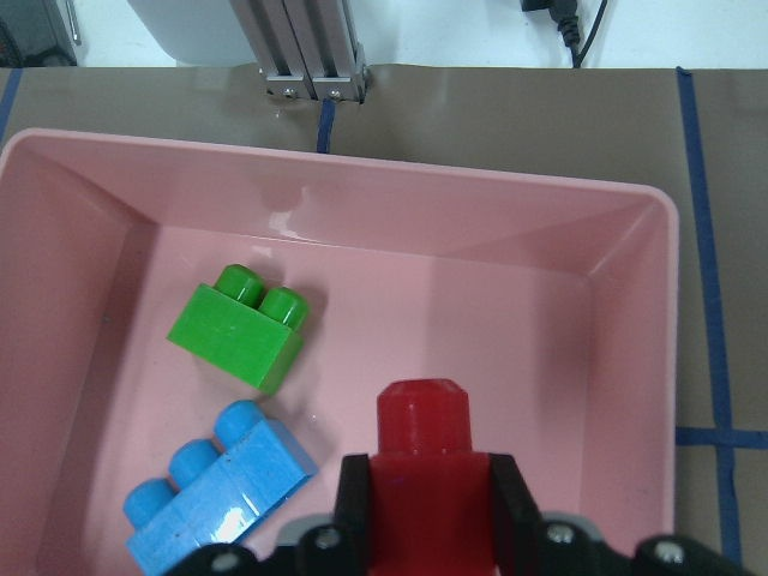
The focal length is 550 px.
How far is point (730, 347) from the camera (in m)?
0.32
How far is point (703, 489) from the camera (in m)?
0.30
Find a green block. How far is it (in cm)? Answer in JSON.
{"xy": [255, 342], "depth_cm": 31.7}
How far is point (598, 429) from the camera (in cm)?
29.4
